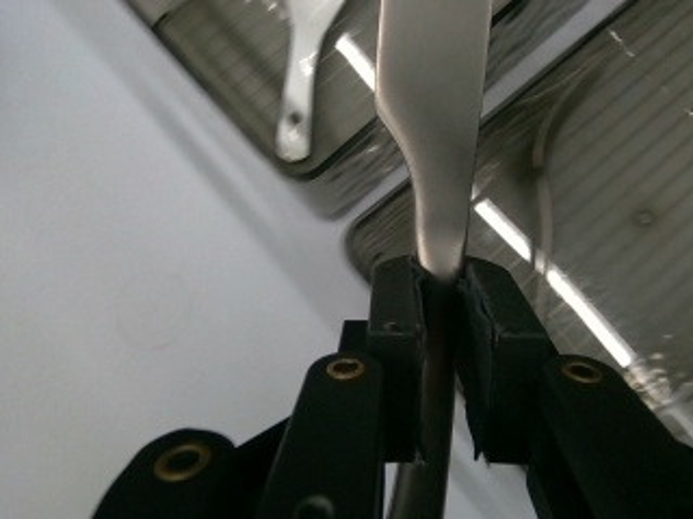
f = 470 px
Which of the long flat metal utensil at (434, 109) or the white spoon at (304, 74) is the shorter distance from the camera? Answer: The long flat metal utensil
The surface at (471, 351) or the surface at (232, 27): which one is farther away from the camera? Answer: The surface at (232, 27)
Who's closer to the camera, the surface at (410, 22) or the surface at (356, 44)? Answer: The surface at (410, 22)
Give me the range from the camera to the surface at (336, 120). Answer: 248 millimetres
